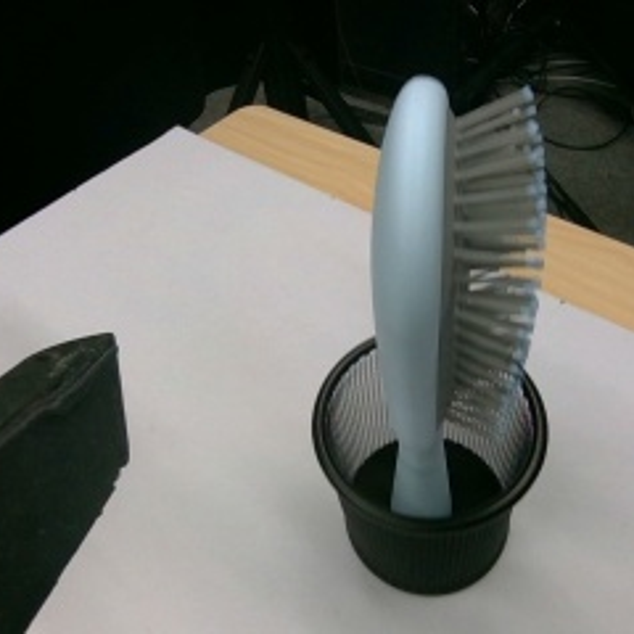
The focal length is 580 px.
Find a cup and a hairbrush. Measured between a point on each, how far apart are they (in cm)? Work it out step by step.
Cup: at (426, 558), depth ≈ 22.9 cm
Hairbrush: at (439, 265), depth ≈ 13.0 cm
Difference in the image plane ≈ 10.9 cm
Depth difference = 22.9 - 13.0 = 9.9 cm
Total distance = √(difference in the image plane² + depth difference²) = √(10.9² + 9.9²) = 14.7 cm
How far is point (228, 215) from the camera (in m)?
0.468
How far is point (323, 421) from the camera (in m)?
0.227
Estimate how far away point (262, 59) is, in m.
1.424
